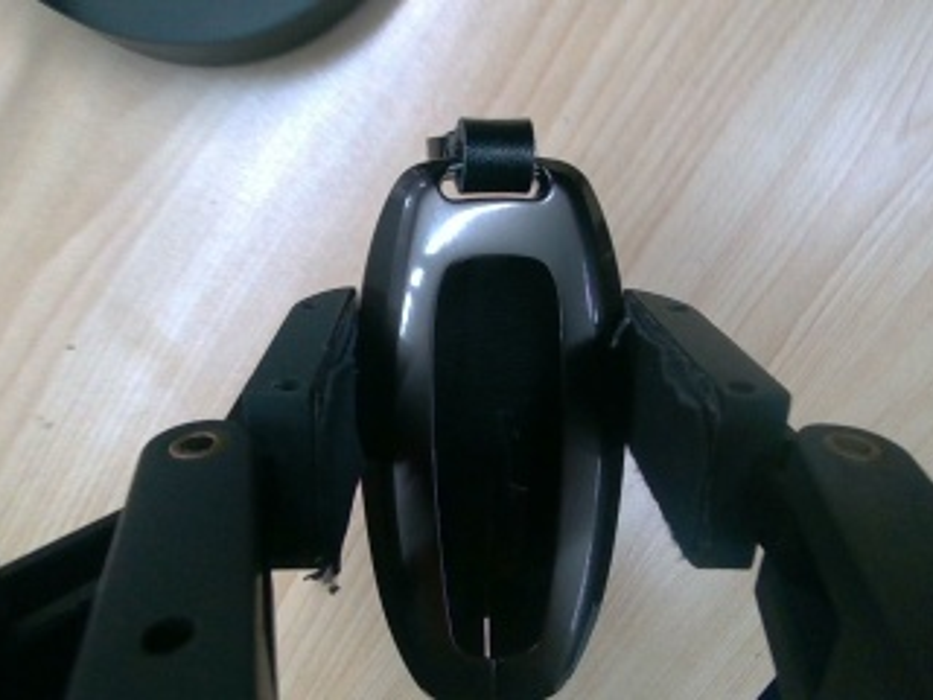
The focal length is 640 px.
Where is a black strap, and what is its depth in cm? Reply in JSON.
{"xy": [488, 144], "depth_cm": 9.8}
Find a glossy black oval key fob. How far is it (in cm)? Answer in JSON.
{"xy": [488, 313], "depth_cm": 10.1}
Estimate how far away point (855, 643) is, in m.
0.055
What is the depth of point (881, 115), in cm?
22.6
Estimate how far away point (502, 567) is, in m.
0.109
